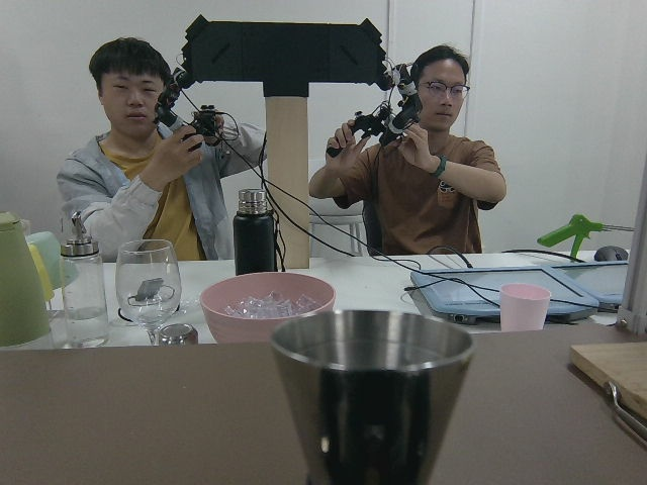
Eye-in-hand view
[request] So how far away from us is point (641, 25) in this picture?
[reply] 2.35m
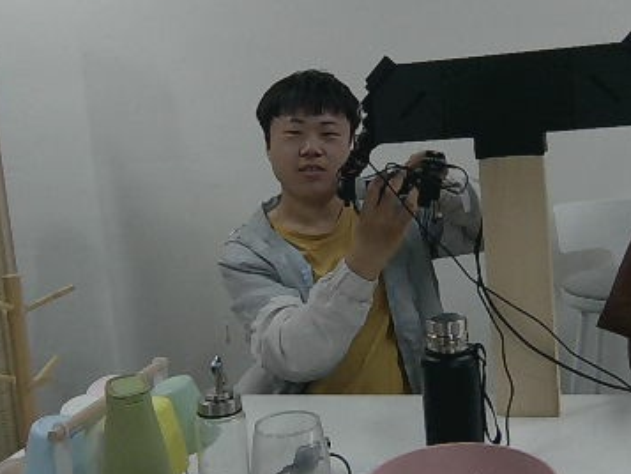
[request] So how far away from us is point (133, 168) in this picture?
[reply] 2.79m
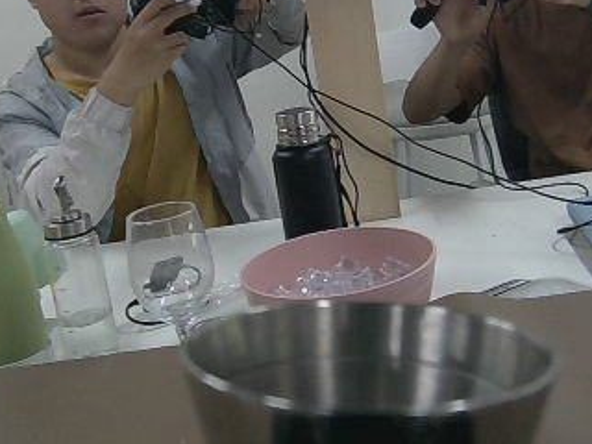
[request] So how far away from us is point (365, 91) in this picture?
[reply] 1.24m
